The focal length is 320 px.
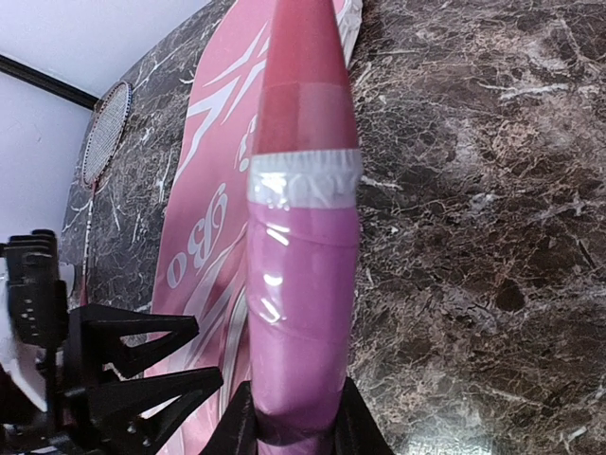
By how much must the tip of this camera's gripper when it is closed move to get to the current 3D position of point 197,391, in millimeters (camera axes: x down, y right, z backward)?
(43, -57, -73)

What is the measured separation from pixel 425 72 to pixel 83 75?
32.29 inches

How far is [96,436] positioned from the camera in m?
0.124

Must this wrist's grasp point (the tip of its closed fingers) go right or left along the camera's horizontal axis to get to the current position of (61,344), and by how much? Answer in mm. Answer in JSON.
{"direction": "left", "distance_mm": 114}

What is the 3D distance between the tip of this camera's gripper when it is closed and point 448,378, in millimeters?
105

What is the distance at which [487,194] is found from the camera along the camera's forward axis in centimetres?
16.0

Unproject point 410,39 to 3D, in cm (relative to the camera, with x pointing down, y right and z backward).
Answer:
(-14.5, 8.9, -21.0)

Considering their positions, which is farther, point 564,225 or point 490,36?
point 490,36

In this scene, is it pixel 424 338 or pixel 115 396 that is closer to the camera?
pixel 115 396

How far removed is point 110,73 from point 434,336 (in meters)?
0.846

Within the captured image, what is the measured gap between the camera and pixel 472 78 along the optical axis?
0.176 metres

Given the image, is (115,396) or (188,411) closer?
(115,396)

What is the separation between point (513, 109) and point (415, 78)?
7.3 cm

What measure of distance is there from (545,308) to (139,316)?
240 millimetres

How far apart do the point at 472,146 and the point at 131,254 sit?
15.05 inches

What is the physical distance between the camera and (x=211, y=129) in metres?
0.308

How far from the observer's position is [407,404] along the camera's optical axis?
0.159m

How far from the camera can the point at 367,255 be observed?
7.72 inches

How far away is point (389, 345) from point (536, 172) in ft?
0.428

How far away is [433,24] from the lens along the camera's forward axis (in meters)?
0.200

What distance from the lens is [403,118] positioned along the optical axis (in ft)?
0.660

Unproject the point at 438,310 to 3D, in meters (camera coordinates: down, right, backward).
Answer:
(0.045, 0.080, -0.163)

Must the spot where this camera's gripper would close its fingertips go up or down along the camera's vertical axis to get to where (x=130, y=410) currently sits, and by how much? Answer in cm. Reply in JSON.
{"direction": "down", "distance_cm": 4.3}

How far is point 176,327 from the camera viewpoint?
0.660 ft

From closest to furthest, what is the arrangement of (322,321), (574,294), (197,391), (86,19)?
1. (322,321)
2. (574,294)
3. (197,391)
4. (86,19)

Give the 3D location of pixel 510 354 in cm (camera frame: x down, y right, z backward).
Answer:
(6.6, 11.2, -13.4)

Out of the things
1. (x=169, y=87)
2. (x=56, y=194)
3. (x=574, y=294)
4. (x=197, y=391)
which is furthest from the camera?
(x=56, y=194)
